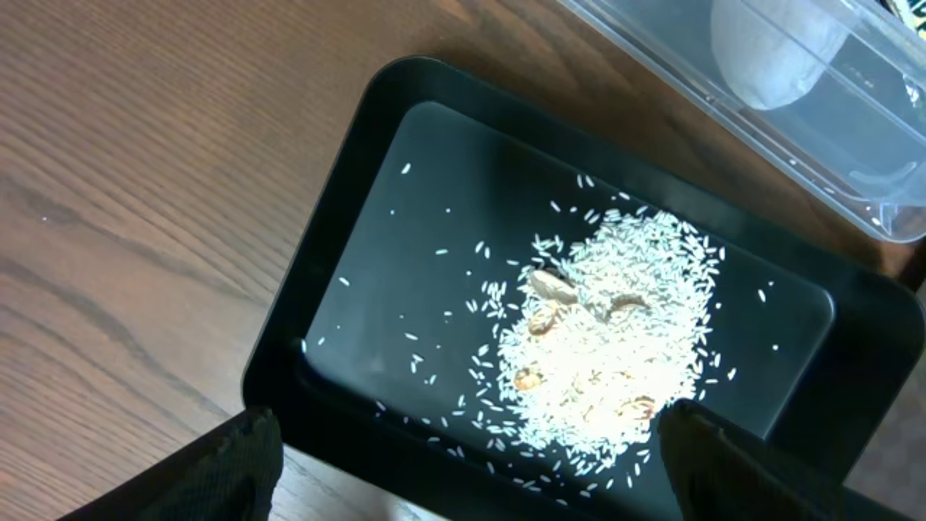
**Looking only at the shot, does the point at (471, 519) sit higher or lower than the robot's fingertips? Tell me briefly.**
The point at (471, 519) is lower in the shot.

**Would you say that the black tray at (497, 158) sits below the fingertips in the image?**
No.

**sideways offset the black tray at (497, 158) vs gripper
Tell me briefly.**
Roughly 1.6 cm right for the black tray at (497, 158).

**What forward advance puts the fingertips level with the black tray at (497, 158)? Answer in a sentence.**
I'd say 16.8 cm.

